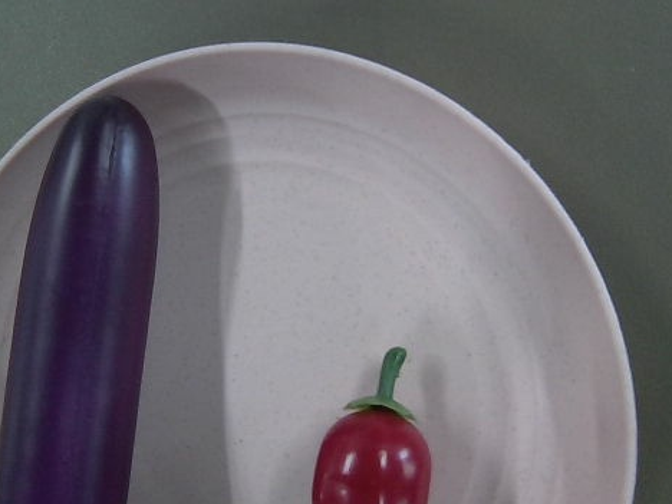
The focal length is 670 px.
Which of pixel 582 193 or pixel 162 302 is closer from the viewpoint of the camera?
pixel 582 193

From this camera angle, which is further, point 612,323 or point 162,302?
point 162,302

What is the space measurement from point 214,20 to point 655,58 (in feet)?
0.486

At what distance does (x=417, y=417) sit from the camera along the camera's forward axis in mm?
217

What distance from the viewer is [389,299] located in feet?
0.725

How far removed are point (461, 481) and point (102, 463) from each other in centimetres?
11.2

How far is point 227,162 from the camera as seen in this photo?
9.17 inches

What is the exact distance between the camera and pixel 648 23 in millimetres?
214

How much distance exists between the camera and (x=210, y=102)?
224mm

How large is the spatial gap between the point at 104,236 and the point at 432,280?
0.105 meters

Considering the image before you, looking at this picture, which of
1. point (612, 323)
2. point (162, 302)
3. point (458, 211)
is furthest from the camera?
point (162, 302)

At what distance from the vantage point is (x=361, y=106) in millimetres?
213

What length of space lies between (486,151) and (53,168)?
133mm

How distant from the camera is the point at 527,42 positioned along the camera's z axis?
221 mm

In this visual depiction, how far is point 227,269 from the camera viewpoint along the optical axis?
0.761ft

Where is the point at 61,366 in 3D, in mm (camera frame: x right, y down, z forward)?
(-82, 34, 197)

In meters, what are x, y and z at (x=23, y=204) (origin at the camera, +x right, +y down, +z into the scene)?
(-0.108, -0.016, 0.228)

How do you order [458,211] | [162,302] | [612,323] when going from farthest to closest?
1. [162,302]
2. [458,211]
3. [612,323]

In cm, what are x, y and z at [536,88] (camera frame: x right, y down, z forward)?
(6.4, -5.3, 21.9)

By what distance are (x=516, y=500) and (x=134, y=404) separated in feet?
0.407

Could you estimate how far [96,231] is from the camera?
0.202 meters

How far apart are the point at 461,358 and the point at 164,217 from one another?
0.373ft

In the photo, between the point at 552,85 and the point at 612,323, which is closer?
the point at 612,323
